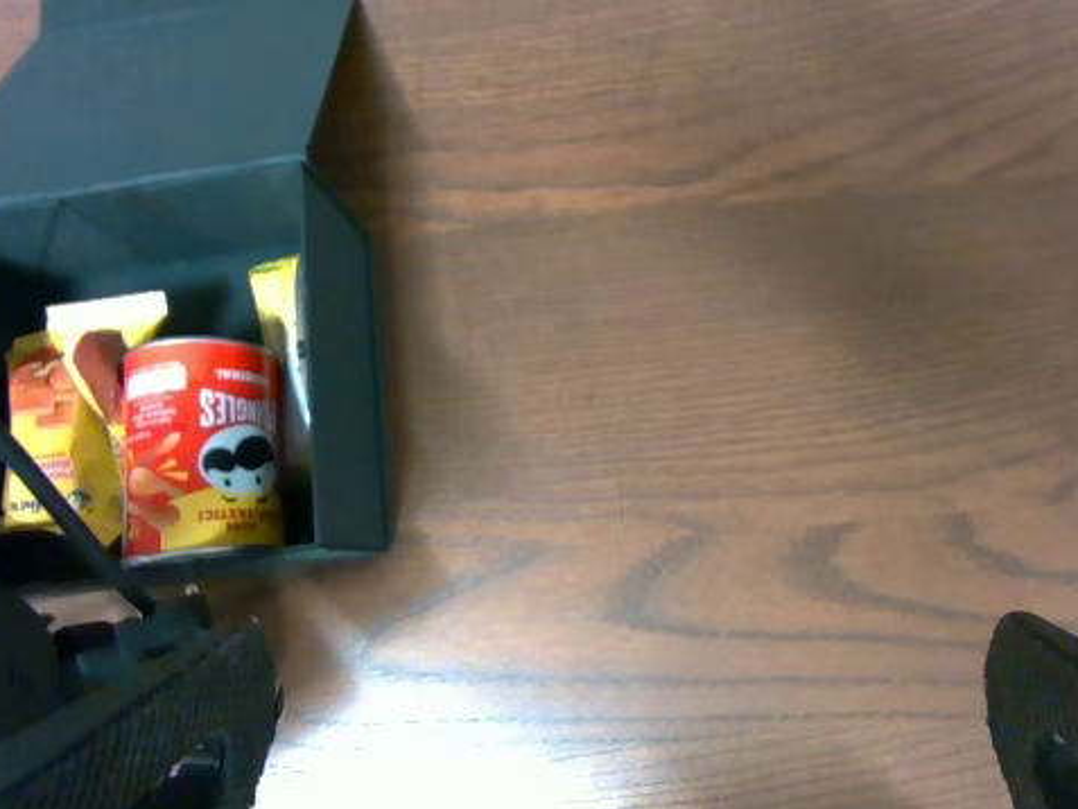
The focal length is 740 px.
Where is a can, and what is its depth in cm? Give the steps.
Location: (202, 383)
Edges: (199, 340), (204, 552)
Size in the image = sqrt((204 - 199)^2 + (552 - 340)^2) = 212 px
Physical size: about 9.6 cm
Distance = focal length * physical size / size in the image = 740 * 9.6 / 212 = 33.5 cm
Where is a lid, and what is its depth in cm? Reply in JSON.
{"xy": [161, 89], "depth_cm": 38.1}
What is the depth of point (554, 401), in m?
0.39
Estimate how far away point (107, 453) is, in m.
0.36
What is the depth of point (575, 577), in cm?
37.0
